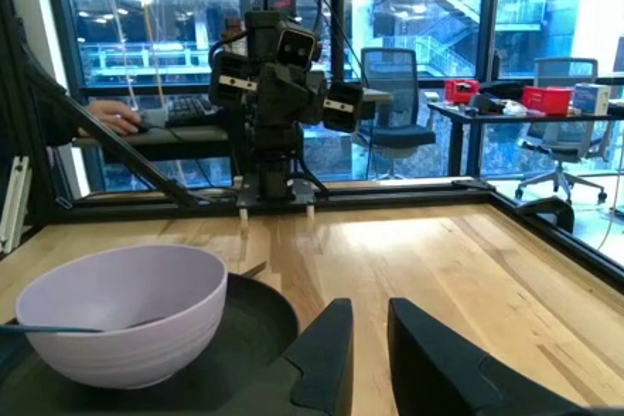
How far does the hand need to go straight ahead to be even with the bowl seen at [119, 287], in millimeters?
264 millimeters

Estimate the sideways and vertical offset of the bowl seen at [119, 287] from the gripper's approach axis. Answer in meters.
left: 0.197 meters, down: 0.126 meters

